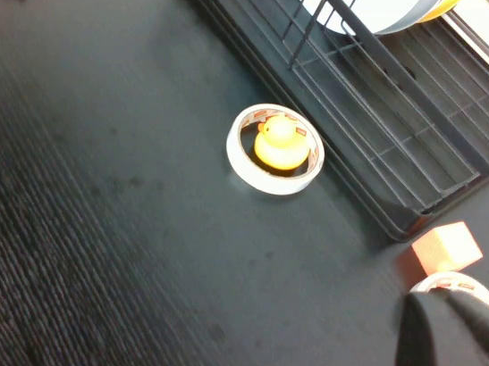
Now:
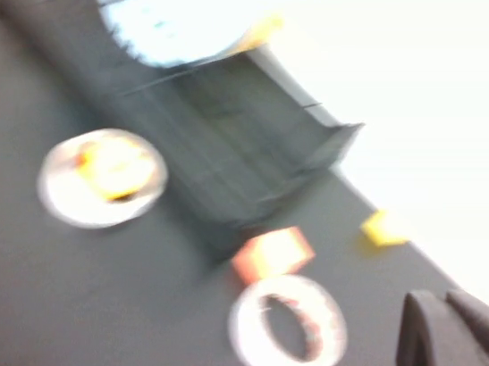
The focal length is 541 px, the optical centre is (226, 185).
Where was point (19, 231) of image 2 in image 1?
[199, 193]
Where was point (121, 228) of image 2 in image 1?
[290, 199]
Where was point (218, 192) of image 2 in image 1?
[394, 173]
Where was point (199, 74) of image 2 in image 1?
[390, 42]
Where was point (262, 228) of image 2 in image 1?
[437, 217]
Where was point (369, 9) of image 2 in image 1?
out of view
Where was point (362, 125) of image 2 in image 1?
out of view
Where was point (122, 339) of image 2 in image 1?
[281, 309]
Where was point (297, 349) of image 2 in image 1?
hidden
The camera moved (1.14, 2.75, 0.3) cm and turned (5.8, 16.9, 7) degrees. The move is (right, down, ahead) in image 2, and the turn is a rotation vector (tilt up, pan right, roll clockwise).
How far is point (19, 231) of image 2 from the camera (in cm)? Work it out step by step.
Same point in image 1: (199, 193)
Lens distortion: small
Without the rotation = (199, 193) rotated by (-5.8, -16.9, -7) degrees = (36, 264)
Disparity in y = 264 − 231 = 33 px
Pixels from centre = 264 − 185 = 79 px
Depth = (focal length × move down − pixels from centre × move ahead) ÷ disparity = (541 × 2.75 − 79 × 0.3) ÷ 33 = (1487.75 − 23.7) ÷ 33 = 1464.05 ÷ 33 = 44.4 cm
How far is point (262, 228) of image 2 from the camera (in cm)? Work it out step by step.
Same point in image 1: (437, 217)
Lens distortion: small
Without the rotation = (437, 217) rotated by (-5.8, -16.9, -7) degrees = (274, 254)
Disparity in y = 254 − 228 = 26 px
Pixels from centre = 254 − 185 = 69 px
Depth = (focal length × move down − pixels from centre × move ahead) ÷ disparity = (541 × 2.75 − 69 × 0.3) ÷ 26 = (1487.75 − 20.7) ÷ 26 = 1467.05 ÷ 26 = 56.4 cm
